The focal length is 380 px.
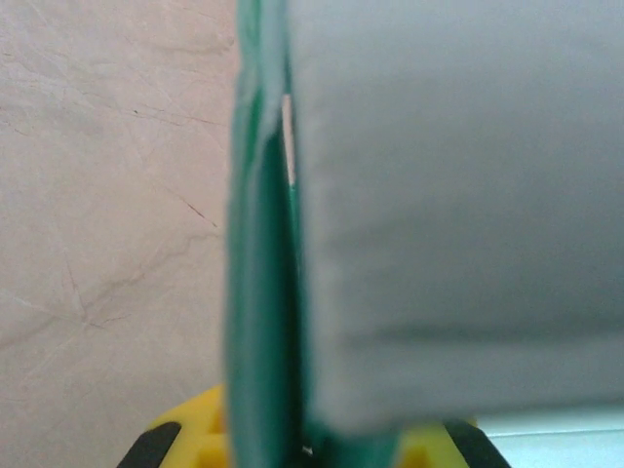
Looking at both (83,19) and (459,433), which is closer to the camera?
(459,433)

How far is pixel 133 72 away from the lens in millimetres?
203

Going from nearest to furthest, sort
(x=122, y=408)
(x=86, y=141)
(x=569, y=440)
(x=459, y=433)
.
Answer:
(x=459, y=433)
(x=569, y=440)
(x=122, y=408)
(x=86, y=141)

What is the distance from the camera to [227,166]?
0.689 ft

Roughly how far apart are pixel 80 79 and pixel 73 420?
0.504ft

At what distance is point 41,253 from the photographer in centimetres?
14.6

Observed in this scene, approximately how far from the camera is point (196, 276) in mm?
174

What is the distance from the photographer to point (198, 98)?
21.9 cm

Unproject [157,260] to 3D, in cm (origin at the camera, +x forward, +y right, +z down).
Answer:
(16.8, -6.5, 1.1)

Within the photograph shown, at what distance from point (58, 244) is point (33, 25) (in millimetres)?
116

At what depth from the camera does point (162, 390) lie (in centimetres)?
14.8

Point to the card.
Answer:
(458, 195)

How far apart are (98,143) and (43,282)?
0.069m

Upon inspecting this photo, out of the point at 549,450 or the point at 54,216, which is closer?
the point at 549,450

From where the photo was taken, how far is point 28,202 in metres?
0.151

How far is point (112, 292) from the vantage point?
0.502 feet

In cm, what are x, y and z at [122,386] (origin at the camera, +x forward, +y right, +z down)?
(14.1, -6.8, 5.6)

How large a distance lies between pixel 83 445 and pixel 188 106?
0.166 m
